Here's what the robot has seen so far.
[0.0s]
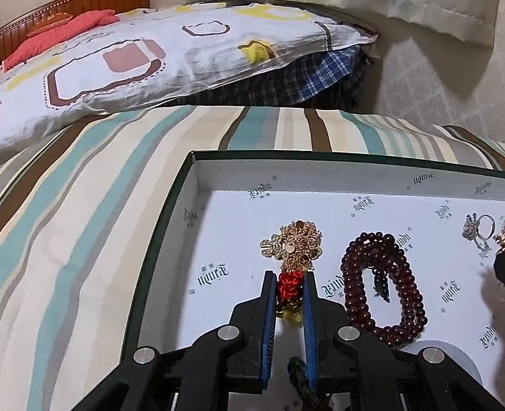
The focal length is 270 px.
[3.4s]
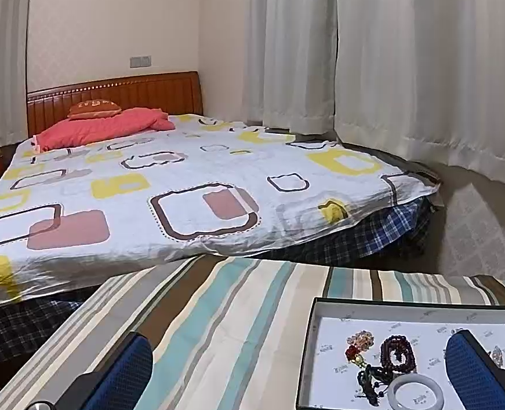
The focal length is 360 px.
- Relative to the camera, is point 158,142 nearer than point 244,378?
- No.
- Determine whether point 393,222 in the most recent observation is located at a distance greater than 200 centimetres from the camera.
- No.
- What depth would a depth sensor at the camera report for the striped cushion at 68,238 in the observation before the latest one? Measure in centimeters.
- 17.8 centimetres.
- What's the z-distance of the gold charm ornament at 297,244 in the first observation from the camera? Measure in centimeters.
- 16.2 centimetres.
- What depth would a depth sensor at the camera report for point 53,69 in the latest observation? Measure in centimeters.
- 221.5 centimetres.
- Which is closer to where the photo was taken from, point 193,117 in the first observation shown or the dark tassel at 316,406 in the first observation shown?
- The dark tassel at 316,406 in the first observation shown.
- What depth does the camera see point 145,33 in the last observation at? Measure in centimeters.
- 251.3 centimetres.
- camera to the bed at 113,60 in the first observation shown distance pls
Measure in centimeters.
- 46.0 centimetres.
